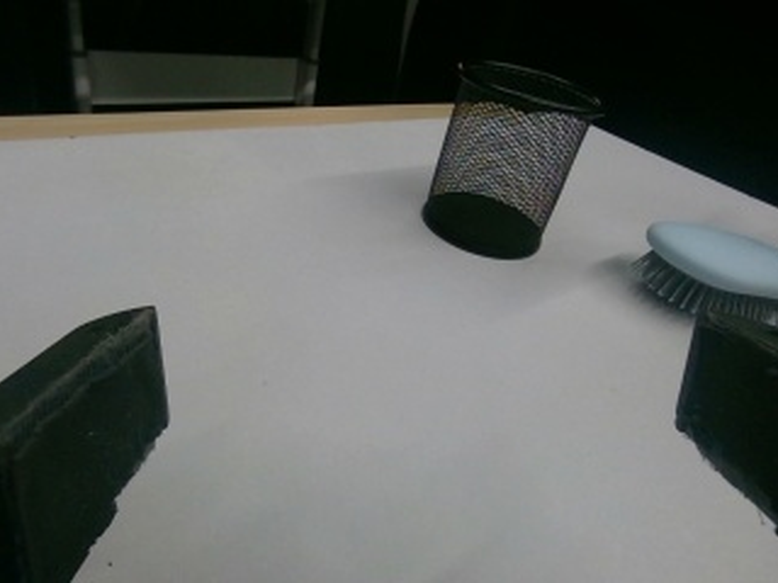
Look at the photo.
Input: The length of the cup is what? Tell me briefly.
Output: Around 12.2 cm long.
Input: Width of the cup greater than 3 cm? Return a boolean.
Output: true
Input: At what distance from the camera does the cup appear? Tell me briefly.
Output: Looks like 28.4 cm.
